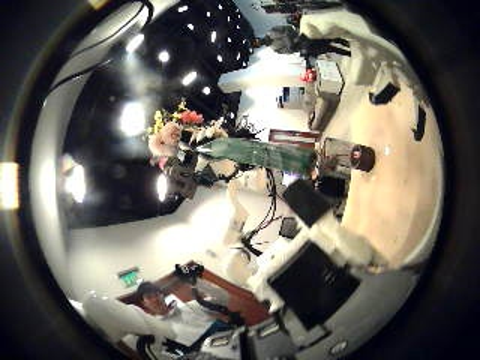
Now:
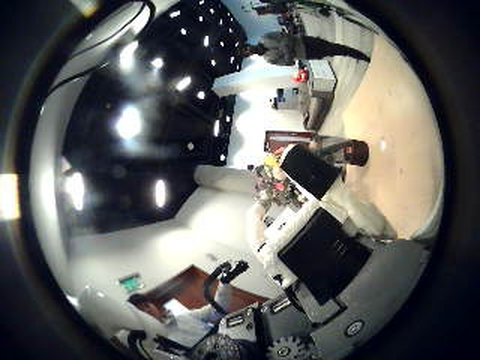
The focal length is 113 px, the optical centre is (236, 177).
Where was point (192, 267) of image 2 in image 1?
[192, 263]
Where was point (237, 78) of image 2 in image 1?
[243, 75]
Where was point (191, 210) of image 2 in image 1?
[191, 206]
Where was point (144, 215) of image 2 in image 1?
[145, 209]
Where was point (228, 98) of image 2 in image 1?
[233, 95]
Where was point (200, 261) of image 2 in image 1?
[199, 257]
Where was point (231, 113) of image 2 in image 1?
[236, 110]
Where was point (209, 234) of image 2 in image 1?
[209, 231]
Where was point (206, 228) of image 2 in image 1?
[206, 224]
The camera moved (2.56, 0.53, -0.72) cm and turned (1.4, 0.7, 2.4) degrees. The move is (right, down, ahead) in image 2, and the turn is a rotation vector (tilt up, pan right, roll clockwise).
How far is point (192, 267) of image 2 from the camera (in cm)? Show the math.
In image 1: (192, 263)
Lens distortion: too large to triangulate
Depth ≈ 136.1 cm
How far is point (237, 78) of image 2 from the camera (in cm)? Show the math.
In image 1: (243, 75)
Lens distortion: too large to triangulate
Depth ≈ 314.8 cm
